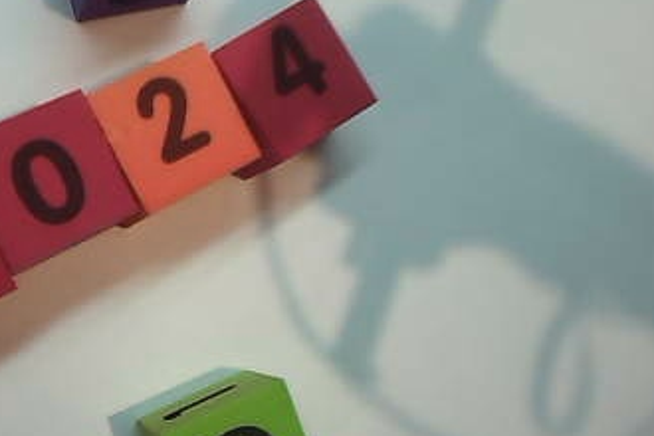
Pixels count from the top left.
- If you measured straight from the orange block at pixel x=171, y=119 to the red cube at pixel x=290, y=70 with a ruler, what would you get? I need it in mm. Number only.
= 53
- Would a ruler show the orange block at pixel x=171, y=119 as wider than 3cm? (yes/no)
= yes
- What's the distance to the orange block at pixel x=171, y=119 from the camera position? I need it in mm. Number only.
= 337
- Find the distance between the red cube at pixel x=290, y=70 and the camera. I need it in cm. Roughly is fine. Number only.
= 35
